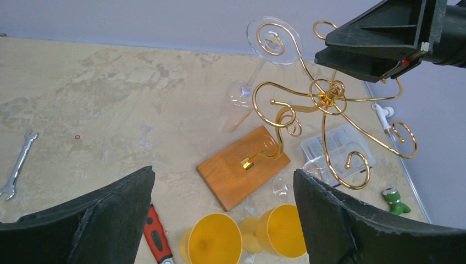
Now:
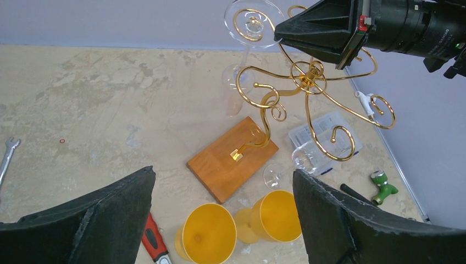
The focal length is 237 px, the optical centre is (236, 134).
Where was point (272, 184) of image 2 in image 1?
[280, 193]
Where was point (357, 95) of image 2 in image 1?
[374, 108]
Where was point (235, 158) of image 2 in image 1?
[245, 167]
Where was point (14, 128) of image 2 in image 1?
[33, 122]
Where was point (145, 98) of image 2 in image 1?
[160, 99]
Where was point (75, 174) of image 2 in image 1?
[87, 170]
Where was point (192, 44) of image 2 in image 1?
[210, 47]
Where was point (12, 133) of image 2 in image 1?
[31, 126]
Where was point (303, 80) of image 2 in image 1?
[321, 99]
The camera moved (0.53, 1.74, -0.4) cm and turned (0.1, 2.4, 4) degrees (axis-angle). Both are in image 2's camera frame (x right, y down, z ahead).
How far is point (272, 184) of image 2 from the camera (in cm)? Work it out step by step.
Match in image 1: (280, 193)
Lens distortion: small
Corrected for the turn = (280, 193) rotated by (-0.1, -2.4, -4) degrees = (274, 190)
Parallax in y = 190 - 184 = 6 px, too small to triangulate
Estimated depth ≈ 59.0 cm
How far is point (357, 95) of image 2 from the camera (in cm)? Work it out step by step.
Match in image 1: (374, 108)
Lens distortion: small
Corrected for the turn = (374, 108) rotated by (-0.1, -2.4, -4) degrees = (359, 100)
Parallax in y = 100 - 95 = 5 px, too small to triangulate
Estimated depth ≈ 85.6 cm
